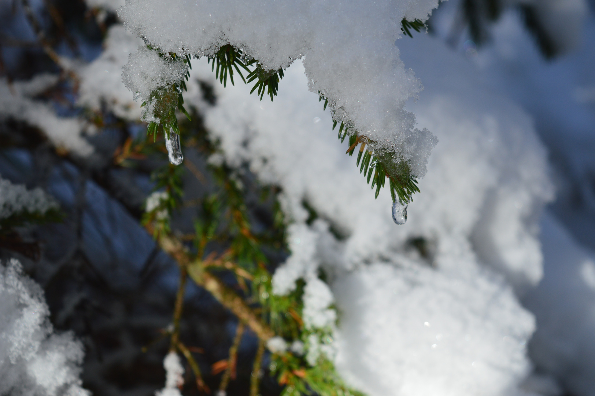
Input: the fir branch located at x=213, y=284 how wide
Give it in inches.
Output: 0.5 in
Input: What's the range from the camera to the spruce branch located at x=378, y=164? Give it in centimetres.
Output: 17.6 cm
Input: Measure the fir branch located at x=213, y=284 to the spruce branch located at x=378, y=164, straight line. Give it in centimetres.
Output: 18.4 cm
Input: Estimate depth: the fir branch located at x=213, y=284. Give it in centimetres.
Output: 30.9 cm
